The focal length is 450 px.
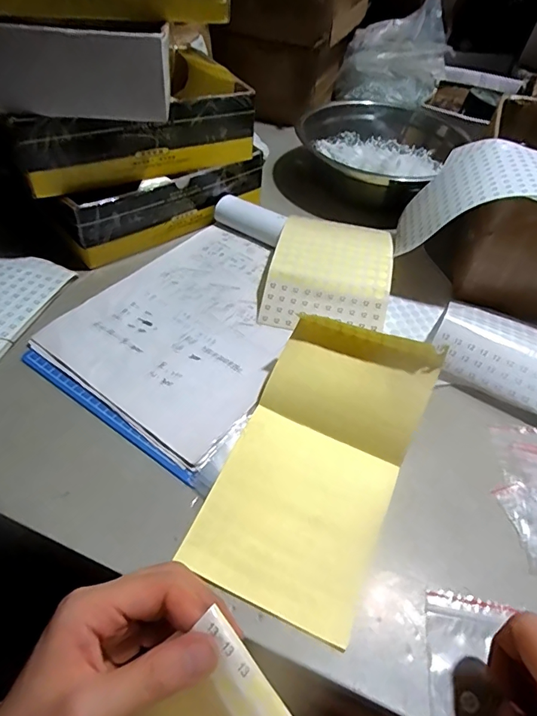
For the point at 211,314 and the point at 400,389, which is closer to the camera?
the point at 400,389

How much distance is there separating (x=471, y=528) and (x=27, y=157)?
492 millimetres

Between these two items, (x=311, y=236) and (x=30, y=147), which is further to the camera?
(x=311, y=236)

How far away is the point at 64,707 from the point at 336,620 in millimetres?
162

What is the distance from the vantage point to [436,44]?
762 millimetres

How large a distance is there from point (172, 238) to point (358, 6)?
0.55 m

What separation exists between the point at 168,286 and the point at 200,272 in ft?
0.13

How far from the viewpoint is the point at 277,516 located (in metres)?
0.33

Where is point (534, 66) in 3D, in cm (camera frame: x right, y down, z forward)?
(46.9, -51.4, 80.1)

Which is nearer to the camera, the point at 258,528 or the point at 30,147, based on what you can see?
the point at 258,528

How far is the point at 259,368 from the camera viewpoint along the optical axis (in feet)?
1.38

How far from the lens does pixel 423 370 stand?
0.36 m

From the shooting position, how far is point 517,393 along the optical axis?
1.336 feet

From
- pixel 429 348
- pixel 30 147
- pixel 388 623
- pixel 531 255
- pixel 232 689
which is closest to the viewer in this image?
pixel 232 689

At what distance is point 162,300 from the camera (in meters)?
0.47

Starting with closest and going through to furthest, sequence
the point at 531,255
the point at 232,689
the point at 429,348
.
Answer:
1. the point at 232,689
2. the point at 429,348
3. the point at 531,255

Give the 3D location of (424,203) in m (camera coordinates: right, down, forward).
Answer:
(0.181, -0.179, 0.525)

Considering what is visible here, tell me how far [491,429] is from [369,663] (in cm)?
21.9

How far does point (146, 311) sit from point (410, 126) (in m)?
0.48

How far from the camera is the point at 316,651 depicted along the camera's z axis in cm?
28.2

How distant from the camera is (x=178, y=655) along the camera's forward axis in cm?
22.9

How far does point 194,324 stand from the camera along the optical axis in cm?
45.0

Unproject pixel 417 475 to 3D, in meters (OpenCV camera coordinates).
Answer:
(0.116, 0.092, 0.356)
